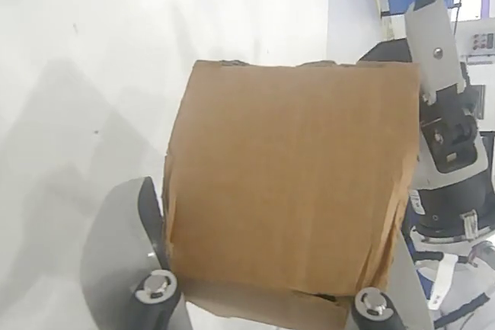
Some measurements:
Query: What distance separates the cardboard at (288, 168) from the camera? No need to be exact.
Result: 11 cm.
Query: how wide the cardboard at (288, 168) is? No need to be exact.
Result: 8 cm.
